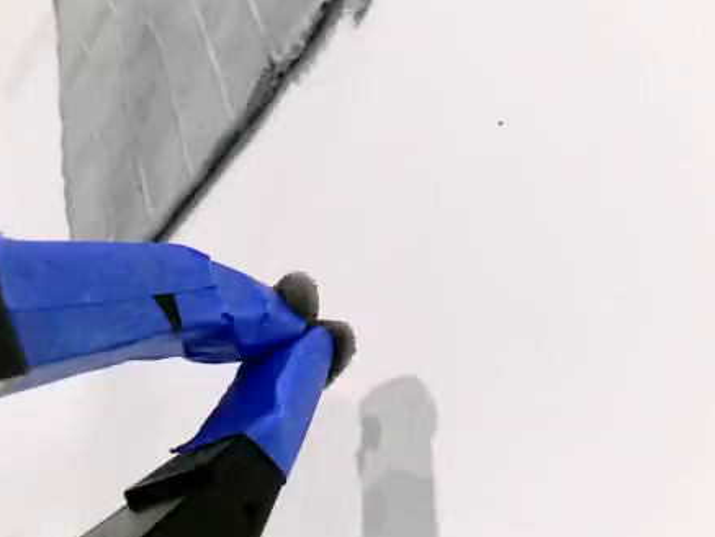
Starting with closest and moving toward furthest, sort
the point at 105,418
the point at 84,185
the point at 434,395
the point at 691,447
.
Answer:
the point at 691,447
the point at 434,395
the point at 105,418
the point at 84,185

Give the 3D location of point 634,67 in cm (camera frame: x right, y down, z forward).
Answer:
(5.1, -3.7, 13.5)

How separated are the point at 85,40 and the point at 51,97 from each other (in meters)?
0.039

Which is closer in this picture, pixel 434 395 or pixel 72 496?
pixel 434 395

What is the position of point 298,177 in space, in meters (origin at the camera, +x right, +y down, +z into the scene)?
(-0.016, -0.025, 0.207)

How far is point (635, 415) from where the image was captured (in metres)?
0.117

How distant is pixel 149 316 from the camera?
0.312 feet

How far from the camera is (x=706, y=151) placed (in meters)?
0.120

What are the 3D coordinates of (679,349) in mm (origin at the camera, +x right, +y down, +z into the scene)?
(50, 13, 114)

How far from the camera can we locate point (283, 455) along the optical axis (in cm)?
10.7

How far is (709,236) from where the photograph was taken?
11.6 cm

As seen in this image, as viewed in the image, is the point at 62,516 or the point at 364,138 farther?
the point at 62,516

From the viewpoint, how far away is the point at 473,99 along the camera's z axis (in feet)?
0.540

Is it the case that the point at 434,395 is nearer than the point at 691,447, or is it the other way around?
the point at 691,447

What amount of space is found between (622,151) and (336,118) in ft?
0.297

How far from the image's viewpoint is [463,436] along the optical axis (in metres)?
0.140

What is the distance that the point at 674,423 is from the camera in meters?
0.112

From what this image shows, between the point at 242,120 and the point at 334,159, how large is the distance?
0.053 metres

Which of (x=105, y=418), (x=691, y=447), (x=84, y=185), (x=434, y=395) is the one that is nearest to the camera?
(x=691, y=447)

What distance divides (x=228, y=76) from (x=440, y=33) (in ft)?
0.311

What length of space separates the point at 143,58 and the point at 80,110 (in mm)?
57

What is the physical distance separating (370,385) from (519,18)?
3.42 inches

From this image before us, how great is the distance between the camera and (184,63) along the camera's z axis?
0.279m
